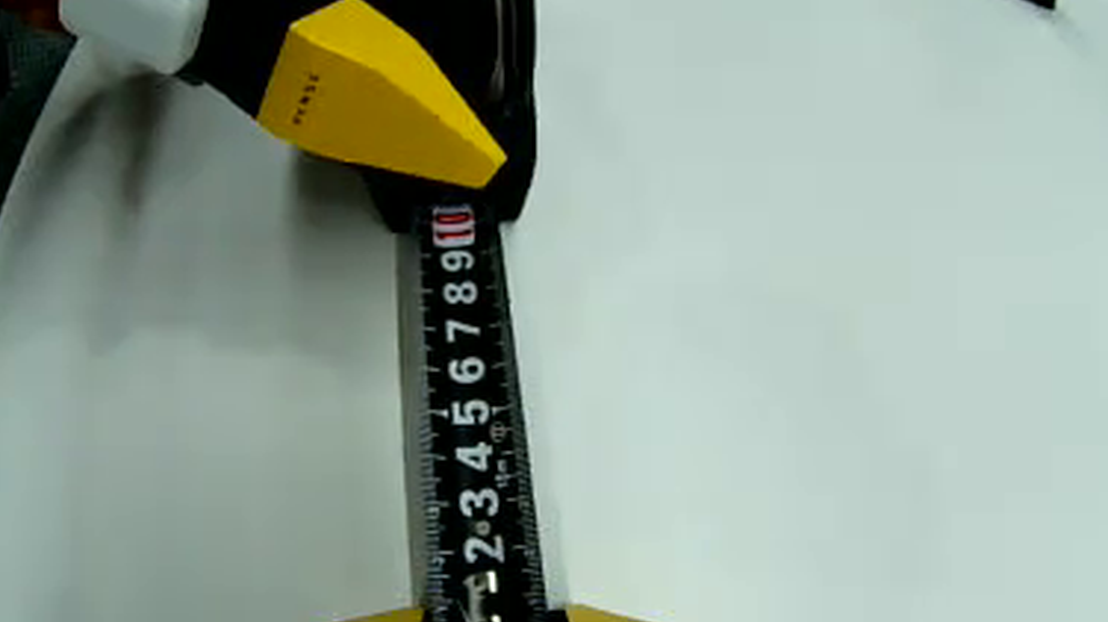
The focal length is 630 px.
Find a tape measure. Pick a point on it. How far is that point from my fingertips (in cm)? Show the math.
Where the fingertips would meet: pixel (514, 582), depth ≈ 12.5 cm
Tape measure: pixel (481, 573), depth ≈ 11.1 cm
Forward = object depth - fingertip depth = 11.1 - 12.5 = -1.4 cm
Right of the fingertips ≈ -0.7 cm
Down from the fingertips ≈ -0.9 cm
Distance = √(forward² + right² + down²) = √((-1.4)² + (-0.7)² + (-0.9)²) = 1.8 cm
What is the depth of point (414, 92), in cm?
11.6
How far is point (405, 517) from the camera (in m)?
0.136
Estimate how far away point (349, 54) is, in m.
0.109
